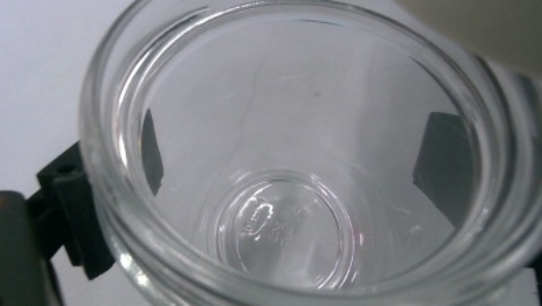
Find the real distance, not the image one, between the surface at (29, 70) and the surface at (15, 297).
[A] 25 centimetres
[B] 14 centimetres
A

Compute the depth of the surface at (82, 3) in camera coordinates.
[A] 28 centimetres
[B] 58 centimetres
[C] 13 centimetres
A

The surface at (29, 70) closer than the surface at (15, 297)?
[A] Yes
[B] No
B

